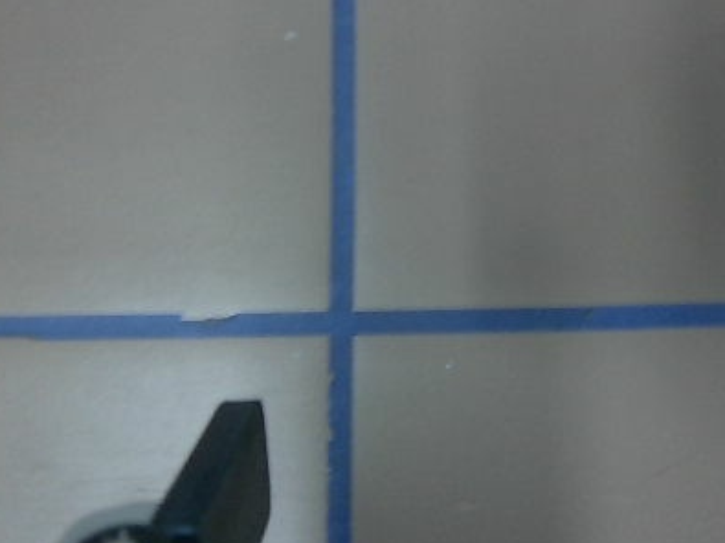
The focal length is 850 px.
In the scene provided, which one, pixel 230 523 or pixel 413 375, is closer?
pixel 230 523

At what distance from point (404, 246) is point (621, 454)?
0.378 feet

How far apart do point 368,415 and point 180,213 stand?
106 mm

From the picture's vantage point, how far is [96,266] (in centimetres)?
33.9

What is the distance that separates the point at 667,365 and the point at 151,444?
0.199 meters

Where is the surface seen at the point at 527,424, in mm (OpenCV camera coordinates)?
(63, 59, 325)

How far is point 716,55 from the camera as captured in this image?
0.328 metres

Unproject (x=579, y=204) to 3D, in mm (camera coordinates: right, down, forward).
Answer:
(85, -26, 328)

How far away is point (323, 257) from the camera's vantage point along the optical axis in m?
0.334

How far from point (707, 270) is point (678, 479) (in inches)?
3.20

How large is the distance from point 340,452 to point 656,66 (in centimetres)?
19.7

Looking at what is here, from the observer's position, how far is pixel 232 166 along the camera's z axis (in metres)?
0.338

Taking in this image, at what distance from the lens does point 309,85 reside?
1.110 ft

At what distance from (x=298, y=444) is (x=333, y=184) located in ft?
0.330

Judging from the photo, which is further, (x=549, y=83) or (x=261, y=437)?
(x=549, y=83)

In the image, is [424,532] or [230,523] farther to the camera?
[424,532]

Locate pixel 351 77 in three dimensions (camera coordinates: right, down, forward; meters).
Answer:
(-0.004, -0.078, 0.339)

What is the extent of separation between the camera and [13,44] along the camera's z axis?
1.139 feet

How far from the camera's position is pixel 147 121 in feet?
1.121

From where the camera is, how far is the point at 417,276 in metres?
0.330

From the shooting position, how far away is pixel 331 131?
338 mm
